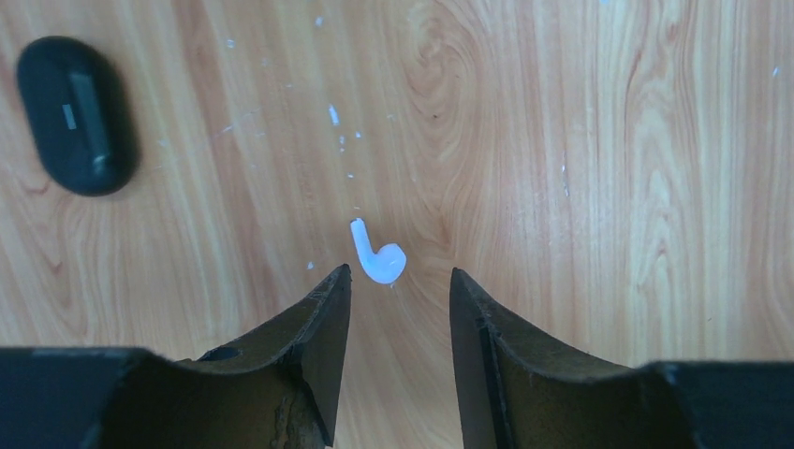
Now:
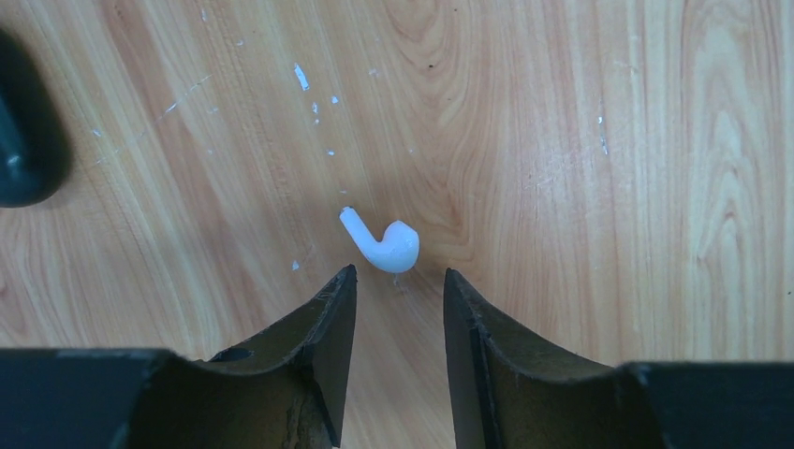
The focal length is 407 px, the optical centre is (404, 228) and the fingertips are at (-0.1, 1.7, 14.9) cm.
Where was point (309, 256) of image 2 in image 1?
[323, 258]
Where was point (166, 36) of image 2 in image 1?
[231, 74]
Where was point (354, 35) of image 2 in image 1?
[378, 87]
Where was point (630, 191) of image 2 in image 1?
[585, 226]
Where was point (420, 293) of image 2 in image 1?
[412, 297]
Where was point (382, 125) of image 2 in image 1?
[393, 158]
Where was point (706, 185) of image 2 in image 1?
[643, 226]
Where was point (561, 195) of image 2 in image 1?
[530, 225]
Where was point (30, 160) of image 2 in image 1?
[110, 160]
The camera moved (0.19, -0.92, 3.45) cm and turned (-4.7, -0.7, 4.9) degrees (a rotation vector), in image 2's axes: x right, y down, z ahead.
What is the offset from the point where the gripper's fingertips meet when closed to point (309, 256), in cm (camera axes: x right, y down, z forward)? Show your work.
Same point in image 1: (323, 258)
Lens distortion: small
With the camera's turn undone = (323, 258) rotated by (4.7, 0.7, -4.9) degrees = (330, 231)
Parallax in y = 231 - 256 = -25 px
Pixels from centre = 231 - 228 = 3 px
Depth = (focal length × move down - pixels from centre × move ahead) / parallax = (407 × (-0.92) - 3 × 3.45) / (-25) = (-374.44 - 10.35) / (-25) = -384.79 / (-25) = 15.4 cm
Right of the camera = (x - centre x) × depth / focal length = (309 - 404) × 15.4 / 407 = -3.6 cm
Down from the camera = (y - centre y) × depth / focal length = (256 - 228) × 15.4 / 407 = 1.1 cm
Offset = (right, down, depth) - fingertips = (-3.6, 1.1, 15.4) - (-0.1, 1.7, 14.9) = (-3.5, -0.6, 0.5) cm
Would closing now pinch that exact spot? maybe
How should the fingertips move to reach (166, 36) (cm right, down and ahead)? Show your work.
Same point in image 1: (231, 74)
Lens distortion: small
With the camera's turn undone = (231, 74) rotated by (4.7, 0.7, -4.9) degrees = (217, 51)
Parallax in x = 217 - 166 = 51 px
Pixels from centre = 217 - 404 = -187 px
Depth = (focal length × move right - pixels from centre × move ahead) / parallax = (407 × 0.19 - (-187) × 3.45) / 51 = (77.33 - (-645.15)) / 51 = 722.48 / 51 = 14.2 cm
Right of the camera = (x - centre x) × depth / focal length = (166 - 404) × 14.2 / 407 = -8.3 cm
Down from the camera = (y - centre y) × depth / focal length = (36 - 228) × 14.2 / 407 = -6.7 cm
Offset = (right, down, depth) - fingertips = (-8.3, -6.7, 14.2) - (-0.1, 1.7, 14.9) = (-8.2, -8.4, -0.7) cm
Would closing now pinch that exact spot? no
